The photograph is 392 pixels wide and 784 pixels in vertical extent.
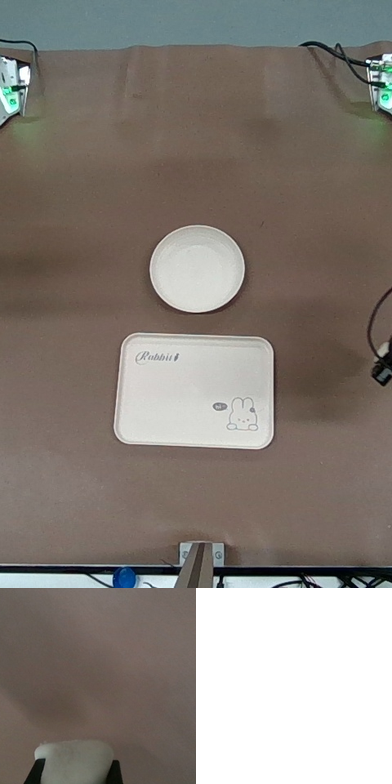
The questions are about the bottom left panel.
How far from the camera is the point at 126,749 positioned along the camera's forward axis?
24.1 centimetres

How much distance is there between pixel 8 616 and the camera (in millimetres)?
226

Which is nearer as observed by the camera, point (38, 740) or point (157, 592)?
point (157, 592)

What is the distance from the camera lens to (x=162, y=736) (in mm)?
235

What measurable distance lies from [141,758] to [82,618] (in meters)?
0.129

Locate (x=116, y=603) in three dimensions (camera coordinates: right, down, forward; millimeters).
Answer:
(15, -65, 214)

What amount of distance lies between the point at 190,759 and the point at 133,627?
4.79 inches

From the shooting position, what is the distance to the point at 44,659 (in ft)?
0.757

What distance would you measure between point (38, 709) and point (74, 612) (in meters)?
0.090

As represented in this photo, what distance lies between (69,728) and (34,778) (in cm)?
10.7

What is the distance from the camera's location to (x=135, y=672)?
22.5 cm

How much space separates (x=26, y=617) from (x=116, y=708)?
106 mm

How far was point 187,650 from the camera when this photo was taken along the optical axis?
0.708 ft

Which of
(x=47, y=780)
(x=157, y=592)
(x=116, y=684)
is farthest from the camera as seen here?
(x=116, y=684)

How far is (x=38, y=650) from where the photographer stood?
0.754ft

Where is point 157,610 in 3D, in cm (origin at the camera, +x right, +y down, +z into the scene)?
(4.6, -5.8, 21.1)

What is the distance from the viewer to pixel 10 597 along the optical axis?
0.222 m

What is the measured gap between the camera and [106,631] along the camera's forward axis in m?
0.220

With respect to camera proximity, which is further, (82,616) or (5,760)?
(5,760)

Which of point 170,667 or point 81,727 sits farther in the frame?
point 81,727

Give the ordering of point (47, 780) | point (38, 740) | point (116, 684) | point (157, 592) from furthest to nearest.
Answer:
point (38, 740) > point (116, 684) > point (157, 592) > point (47, 780)

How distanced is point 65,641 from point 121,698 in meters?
0.066

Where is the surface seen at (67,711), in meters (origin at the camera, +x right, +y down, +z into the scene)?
(-0.026, 0.022, 0.240)
